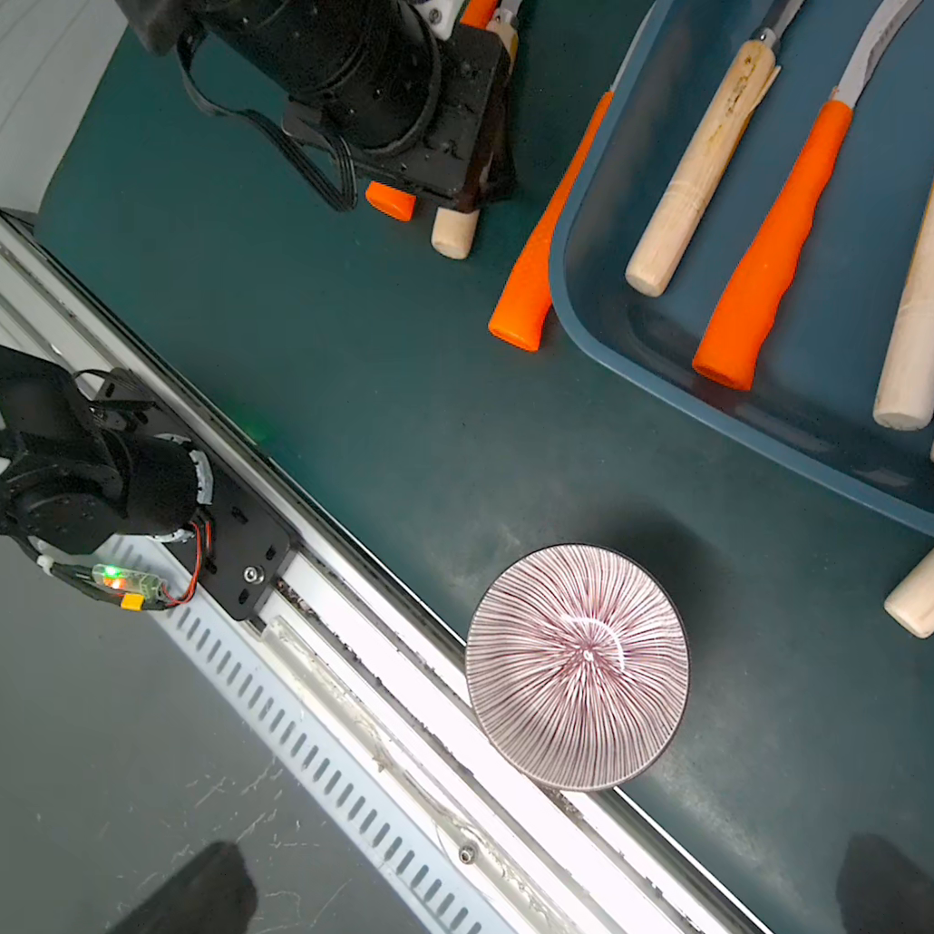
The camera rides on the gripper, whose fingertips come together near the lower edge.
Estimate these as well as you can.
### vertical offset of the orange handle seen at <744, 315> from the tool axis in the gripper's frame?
Up: 4.3 cm

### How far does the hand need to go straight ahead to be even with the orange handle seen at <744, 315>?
About 26.3 cm

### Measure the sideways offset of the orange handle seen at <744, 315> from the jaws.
Right: 10.8 cm

